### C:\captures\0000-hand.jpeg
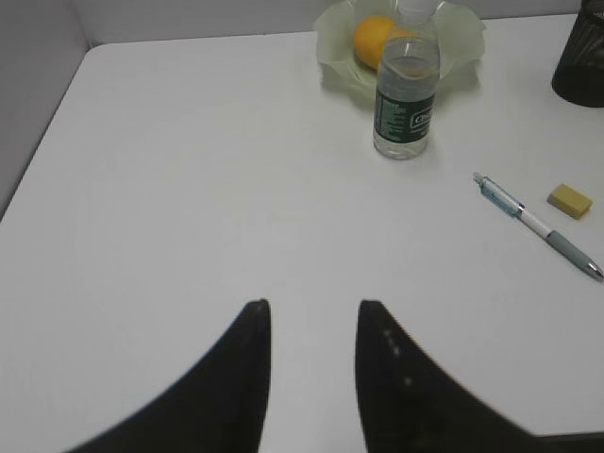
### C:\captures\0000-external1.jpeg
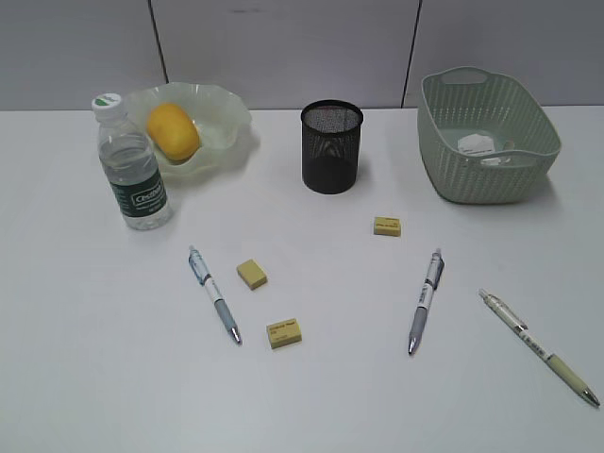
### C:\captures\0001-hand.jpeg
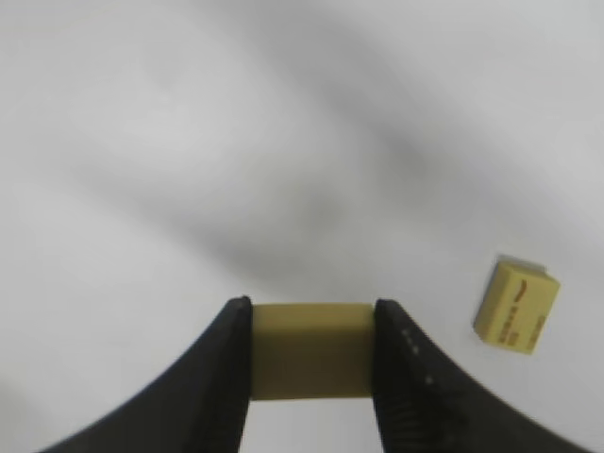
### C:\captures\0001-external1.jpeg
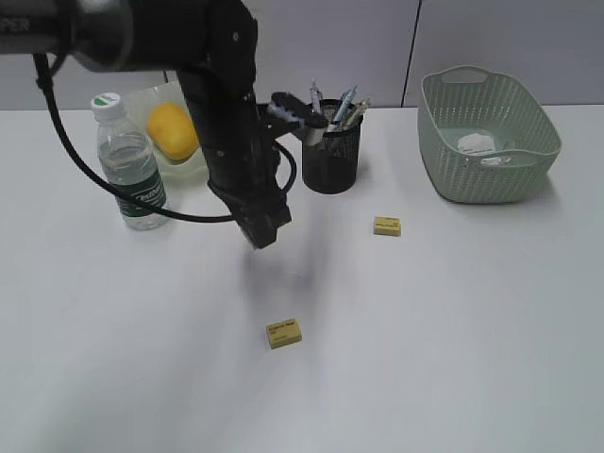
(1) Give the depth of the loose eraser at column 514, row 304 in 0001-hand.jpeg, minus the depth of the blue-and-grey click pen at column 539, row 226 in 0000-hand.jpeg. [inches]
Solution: -9.7 inches.
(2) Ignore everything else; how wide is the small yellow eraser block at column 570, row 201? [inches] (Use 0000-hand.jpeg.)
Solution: Around 1.0 inches.
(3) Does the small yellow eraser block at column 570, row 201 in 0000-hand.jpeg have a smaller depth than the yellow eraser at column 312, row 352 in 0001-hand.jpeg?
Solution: No.
